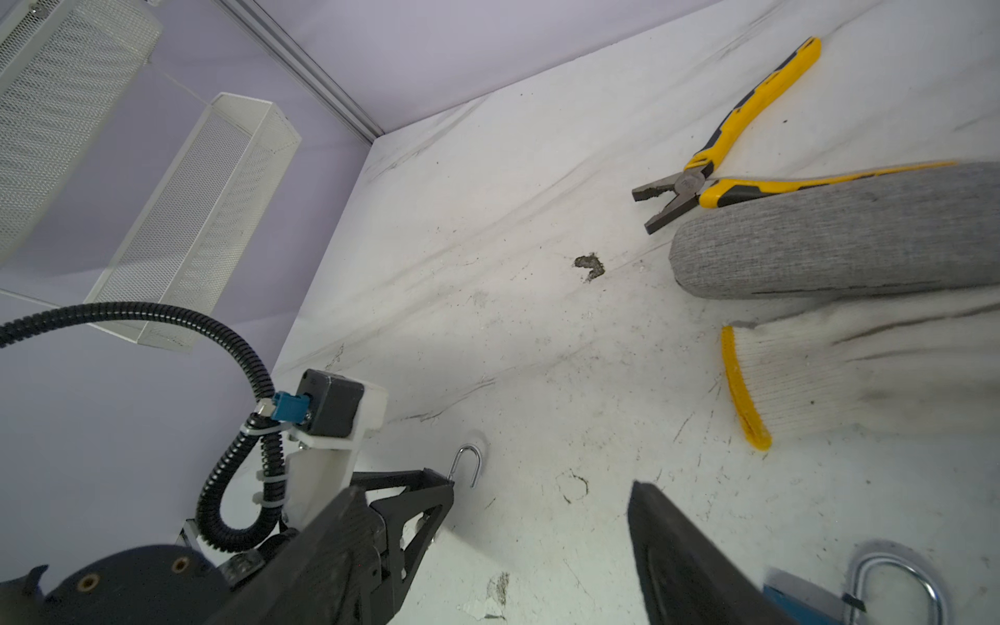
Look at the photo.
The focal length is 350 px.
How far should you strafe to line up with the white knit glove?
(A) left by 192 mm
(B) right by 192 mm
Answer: B
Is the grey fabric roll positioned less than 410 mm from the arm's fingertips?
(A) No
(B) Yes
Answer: B
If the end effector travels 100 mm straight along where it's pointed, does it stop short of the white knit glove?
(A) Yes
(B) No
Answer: B
